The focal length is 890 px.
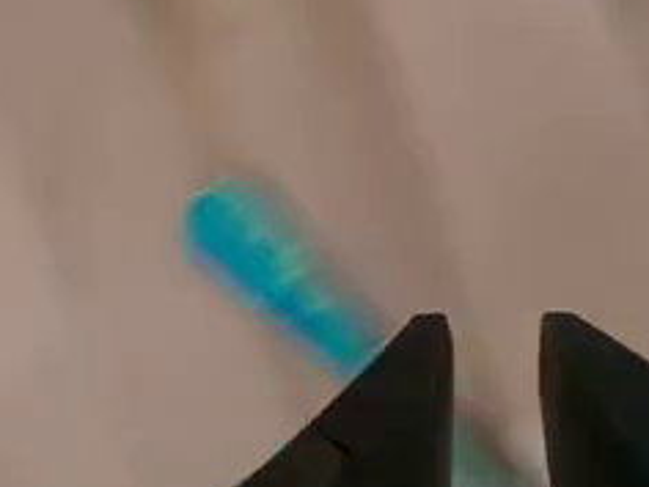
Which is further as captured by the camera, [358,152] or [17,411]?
[17,411]

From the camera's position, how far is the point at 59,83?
198 millimetres

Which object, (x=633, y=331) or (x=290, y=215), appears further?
(x=290, y=215)

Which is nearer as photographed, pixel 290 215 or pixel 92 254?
pixel 290 215

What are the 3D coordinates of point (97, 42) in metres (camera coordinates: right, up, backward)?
(-0.047, 0.042, -0.191)

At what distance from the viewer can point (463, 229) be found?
0.163 m

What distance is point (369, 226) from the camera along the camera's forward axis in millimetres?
171

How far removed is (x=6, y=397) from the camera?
0.730 feet

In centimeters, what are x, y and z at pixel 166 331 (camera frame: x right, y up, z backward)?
(-3.3, -1.9, -19.8)

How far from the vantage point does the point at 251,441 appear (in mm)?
193

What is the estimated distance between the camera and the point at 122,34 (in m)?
0.188

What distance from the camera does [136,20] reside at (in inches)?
7.31

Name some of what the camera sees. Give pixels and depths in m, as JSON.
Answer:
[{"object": "iridescent spoon", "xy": [270, 276], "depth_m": 0.183}]

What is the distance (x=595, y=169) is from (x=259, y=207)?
0.067 meters

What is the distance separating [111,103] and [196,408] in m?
0.067

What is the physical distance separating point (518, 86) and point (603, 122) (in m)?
0.016

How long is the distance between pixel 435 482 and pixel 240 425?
127 millimetres

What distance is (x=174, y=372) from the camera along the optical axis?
19.9 centimetres
